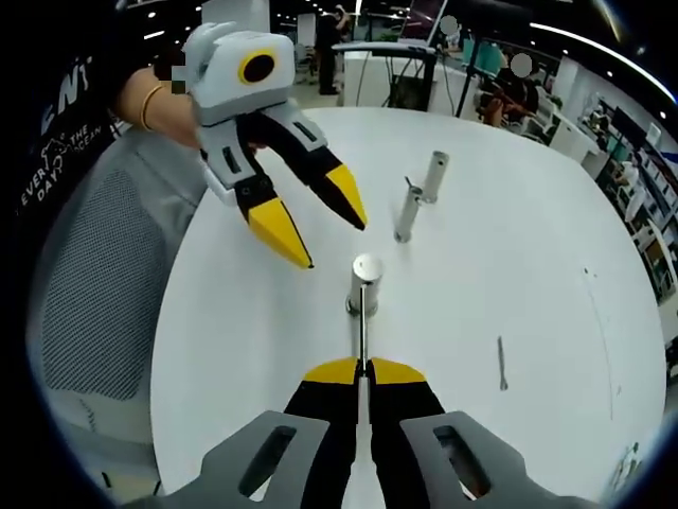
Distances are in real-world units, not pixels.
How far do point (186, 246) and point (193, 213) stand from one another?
91 millimetres

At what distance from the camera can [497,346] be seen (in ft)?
0.54

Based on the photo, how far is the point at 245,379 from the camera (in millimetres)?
149

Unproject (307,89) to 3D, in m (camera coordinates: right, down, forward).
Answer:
(-0.752, -2.822, 2.906)

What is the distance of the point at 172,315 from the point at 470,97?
92.61 inches

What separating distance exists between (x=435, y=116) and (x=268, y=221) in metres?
0.54

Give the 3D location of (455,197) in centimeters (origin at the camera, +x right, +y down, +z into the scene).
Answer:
(13.7, -8.2, 27.2)

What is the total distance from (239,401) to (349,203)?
0.581 feet

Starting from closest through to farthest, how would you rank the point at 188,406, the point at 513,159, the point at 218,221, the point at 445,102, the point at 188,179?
the point at 188,406, the point at 218,221, the point at 188,179, the point at 513,159, the point at 445,102

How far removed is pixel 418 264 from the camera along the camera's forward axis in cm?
21.3

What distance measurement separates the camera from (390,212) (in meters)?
0.25

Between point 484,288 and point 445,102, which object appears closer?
point 484,288

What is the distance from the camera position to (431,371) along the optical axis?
0.516 feet

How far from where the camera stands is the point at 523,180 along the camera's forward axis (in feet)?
1.06

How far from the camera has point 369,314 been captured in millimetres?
179

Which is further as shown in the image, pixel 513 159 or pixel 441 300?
pixel 513 159

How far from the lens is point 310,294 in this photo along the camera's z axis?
19.4 centimetres

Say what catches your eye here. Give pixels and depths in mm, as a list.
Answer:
- loose cotter pin [502,364]: 155 mm
